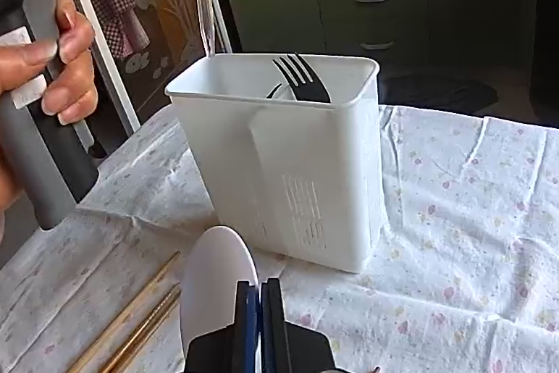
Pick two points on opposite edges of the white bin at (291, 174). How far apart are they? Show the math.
Real span ≈ 16.0 cm
Opposite edges: (272, 55), (276, 251)
Span in the image = √((276 - 272)² + (251 - 55)²) = 196 px
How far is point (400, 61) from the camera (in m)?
1.888
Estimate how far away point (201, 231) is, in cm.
42.8
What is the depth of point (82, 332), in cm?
36.4
